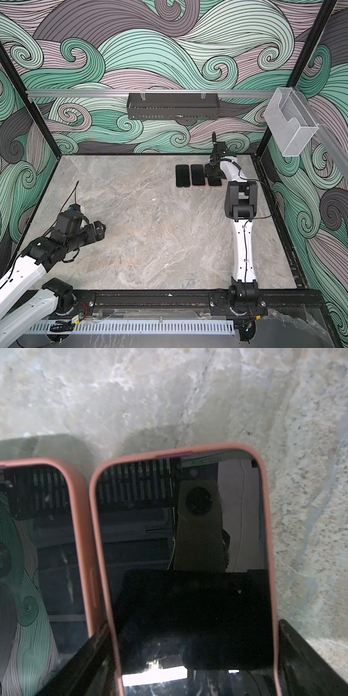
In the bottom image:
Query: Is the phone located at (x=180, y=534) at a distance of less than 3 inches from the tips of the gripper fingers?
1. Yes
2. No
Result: 1
